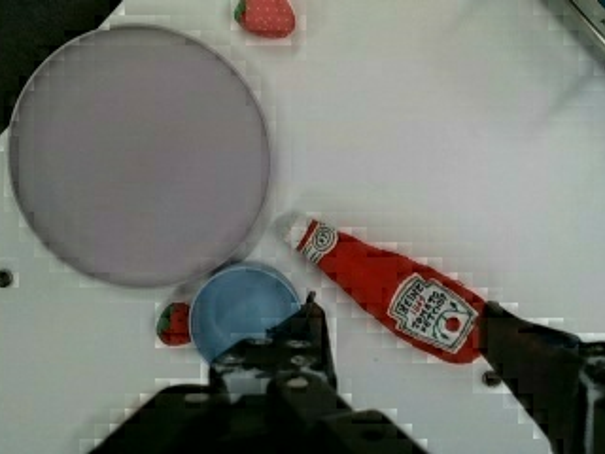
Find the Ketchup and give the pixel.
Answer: x=394, y=288
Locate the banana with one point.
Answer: banana not visible
